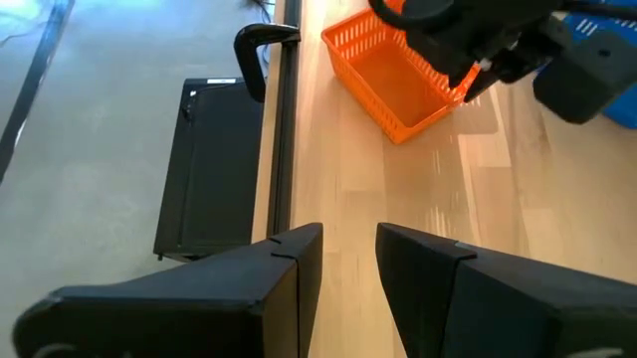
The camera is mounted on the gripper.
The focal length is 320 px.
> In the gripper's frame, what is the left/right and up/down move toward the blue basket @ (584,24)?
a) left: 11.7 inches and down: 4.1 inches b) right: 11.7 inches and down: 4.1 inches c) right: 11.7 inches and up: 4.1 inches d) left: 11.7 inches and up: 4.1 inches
c) right: 11.7 inches and up: 4.1 inches
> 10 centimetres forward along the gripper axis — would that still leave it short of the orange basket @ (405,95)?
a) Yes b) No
a) Yes
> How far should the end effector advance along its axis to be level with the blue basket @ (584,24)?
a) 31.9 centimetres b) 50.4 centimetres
a) 31.9 centimetres
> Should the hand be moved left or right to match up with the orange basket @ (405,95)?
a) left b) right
b) right
